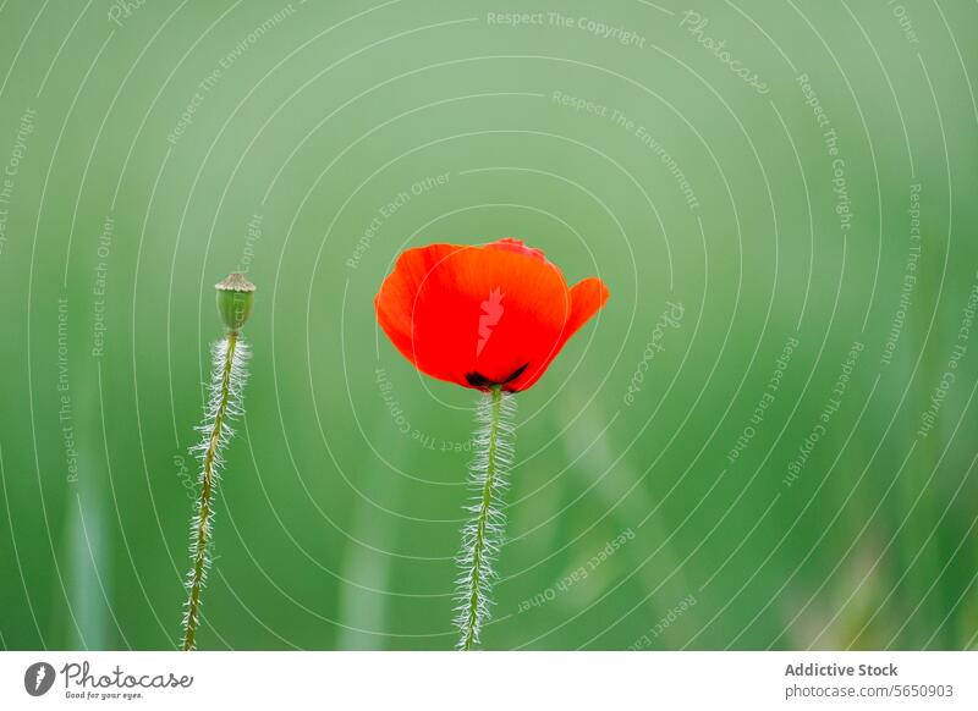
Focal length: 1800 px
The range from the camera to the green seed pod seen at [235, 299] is 44 cm.
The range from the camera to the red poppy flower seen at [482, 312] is 45 cm.
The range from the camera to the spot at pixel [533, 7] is 57 cm.
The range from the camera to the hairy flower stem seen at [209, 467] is 47 cm.
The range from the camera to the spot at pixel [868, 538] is 56 cm.
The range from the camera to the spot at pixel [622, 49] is 57 cm.
